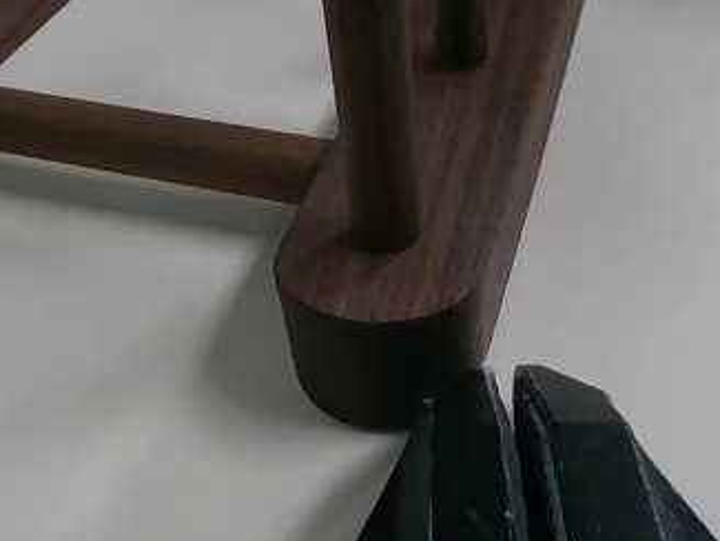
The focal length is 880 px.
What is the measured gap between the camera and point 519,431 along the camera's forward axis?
8.3 cm

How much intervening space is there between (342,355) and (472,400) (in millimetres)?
18

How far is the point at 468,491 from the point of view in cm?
6.9

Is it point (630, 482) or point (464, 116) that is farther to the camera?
point (464, 116)

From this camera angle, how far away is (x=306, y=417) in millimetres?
109

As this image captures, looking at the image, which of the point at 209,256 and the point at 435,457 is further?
the point at 209,256

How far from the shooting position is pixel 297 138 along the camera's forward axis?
11.9cm

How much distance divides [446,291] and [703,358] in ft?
0.125

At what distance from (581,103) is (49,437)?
0.099 meters

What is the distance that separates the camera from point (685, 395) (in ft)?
0.345

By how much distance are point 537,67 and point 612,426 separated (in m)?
0.065

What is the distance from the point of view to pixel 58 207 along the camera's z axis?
0.453ft

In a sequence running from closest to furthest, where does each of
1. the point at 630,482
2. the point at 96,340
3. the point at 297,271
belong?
the point at 630,482, the point at 297,271, the point at 96,340

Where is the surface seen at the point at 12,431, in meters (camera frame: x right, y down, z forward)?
(-0.044, 0.020, 0.112)

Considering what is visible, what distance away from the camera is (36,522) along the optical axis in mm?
103

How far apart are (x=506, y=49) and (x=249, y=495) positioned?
0.073 meters

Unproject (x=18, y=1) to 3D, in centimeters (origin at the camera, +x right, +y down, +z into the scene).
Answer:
(-6.4, -5.0, 17.1)

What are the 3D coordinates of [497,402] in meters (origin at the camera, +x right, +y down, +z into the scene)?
(0.014, 0.013, 0.086)

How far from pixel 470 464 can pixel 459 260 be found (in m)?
0.031

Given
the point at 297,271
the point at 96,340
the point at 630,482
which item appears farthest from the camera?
the point at 96,340

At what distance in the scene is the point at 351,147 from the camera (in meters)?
0.092

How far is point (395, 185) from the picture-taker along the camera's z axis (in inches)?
3.73
